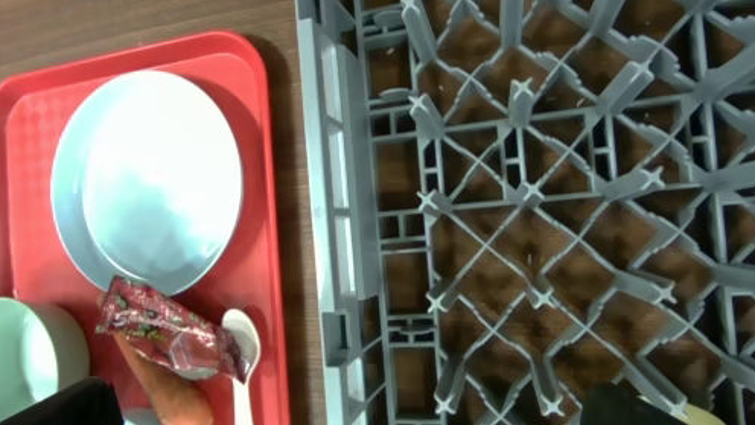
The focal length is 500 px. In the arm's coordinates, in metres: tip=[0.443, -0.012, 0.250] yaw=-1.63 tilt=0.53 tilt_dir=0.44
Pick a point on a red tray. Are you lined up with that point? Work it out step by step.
Red tray: at (215, 58)
Spot straight below the gripper: (445, 286)
Gap right in the image ≈ -0.185 m
Gap up in the image ≈ 0.176 m
Image right, in the arm's axes = (cos(yaw), sin(yaw)) = (cos(-1.63), sin(-1.63)) = (-0.059, -0.998)
Image up, in the arm's axes = (-sin(yaw), cos(yaw)) = (0.998, -0.059)
Move = gap right × image right + gap up × image up = -0.185 × (-0.059, -0.998) + 0.176 × (0.998, -0.059) = (0.187, 0.174) m
Target = tip + move = (0.443, -0.012) + (0.187, 0.174) = (0.630, 0.162) m
Length of the move = √(0.187² + 0.174²) = 0.255 m
Lined up (within 0.02 m)? 0.255 ≥ 0.02, so no
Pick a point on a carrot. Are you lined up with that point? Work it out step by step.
Carrot: at (184, 412)
Spot straight below the gripper: (445, 286)
Gap right in the image ≈ -0.191 m
Gap up in the image ≈ -0.098 m
Image right, in the arm's axes = (cos(yaw), sin(yaw)) = (cos(-1.63), sin(-1.63)) = (-0.059, -0.998)
Image up, in the arm's axes = (-sin(yaw), cos(yaw)) = (0.998, -0.059)
Move = gap right × image right + gap up × image up = -0.191 × (-0.059, -0.998) + (-0.098) × (0.998, -0.059) = (-0.087, 0.196) m
Target = tip + move = (0.443, -0.012) + (-0.087, 0.196) = (0.356, 0.184) m
Length of the move = √((-0.087)² + 0.196²) = 0.214 m
Lined up (within 0.02 m)? 0.214 ≥ 0.02, so no
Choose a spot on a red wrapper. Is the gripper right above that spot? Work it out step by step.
Red wrapper: at (171, 335)
Spot straight below the gripper: (445, 286)
Gap right in the image ≈ -0.194 m
Gap up in the image ≈ -0.040 m
Image right, in the arm's axes = (cos(yaw), sin(yaw)) = (cos(-1.63), sin(-1.63)) = (-0.059, -0.998)
Image up, in the arm's axes = (-sin(yaw), cos(yaw)) = (0.998, -0.059)
Move = gap right × image right + gap up × image up = -0.194 × (-0.059, -0.998) + (-0.040) × (0.998, -0.059) = (-0.028, 0.196) m
Target = tip + move = (0.443, -0.012) + (-0.028, 0.196) = (0.415, 0.184) m
Length of the move = √((-0.028)² + 0.196²) = 0.198 m
Lined up (within 0.02 m)? 0.198 ≥ 0.02, so no
